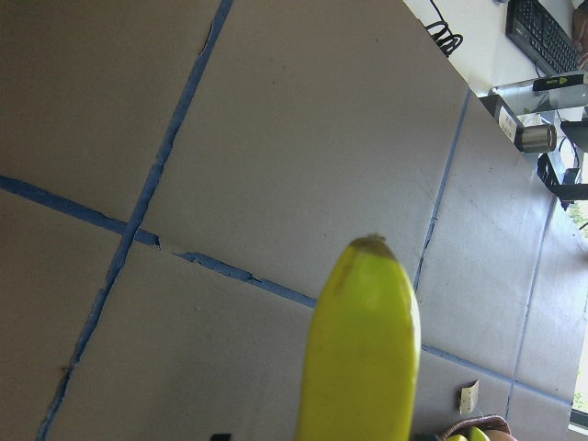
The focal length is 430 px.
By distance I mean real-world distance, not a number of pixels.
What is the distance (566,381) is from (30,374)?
115.2 cm

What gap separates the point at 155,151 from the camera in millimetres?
346

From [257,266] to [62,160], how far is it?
0.634 ft

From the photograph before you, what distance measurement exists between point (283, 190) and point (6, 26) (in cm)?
25.5

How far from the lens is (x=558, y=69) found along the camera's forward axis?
1129 millimetres

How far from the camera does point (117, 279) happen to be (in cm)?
33.0

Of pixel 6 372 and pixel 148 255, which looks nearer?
pixel 6 372

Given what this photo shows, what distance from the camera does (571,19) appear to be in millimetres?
1255

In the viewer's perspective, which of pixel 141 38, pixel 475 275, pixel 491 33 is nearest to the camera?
pixel 141 38

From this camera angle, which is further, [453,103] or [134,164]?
[453,103]

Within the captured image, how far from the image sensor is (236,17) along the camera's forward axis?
1.277ft

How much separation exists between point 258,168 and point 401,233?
0.803ft

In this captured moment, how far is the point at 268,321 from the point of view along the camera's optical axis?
16.86 inches

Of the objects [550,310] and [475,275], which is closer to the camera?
[475,275]

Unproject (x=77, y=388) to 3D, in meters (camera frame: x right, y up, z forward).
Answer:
(-0.160, -0.122, 0.314)

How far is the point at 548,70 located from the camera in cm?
110.0

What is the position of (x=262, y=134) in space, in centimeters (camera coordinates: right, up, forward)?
(-3.1, 8.5, 41.3)

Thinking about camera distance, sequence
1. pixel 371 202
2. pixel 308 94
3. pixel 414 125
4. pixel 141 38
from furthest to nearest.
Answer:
pixel 414 125 → pixel 371 202 → pixel 308 94 → pixel 141 38

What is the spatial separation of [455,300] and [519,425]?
397 millimetres

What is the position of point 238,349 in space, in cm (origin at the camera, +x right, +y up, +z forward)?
(-5.3, -12.0, 40.6)

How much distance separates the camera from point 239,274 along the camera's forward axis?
40.3 centimetres

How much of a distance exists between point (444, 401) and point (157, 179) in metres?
0.556

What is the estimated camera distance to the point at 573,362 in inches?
41.74
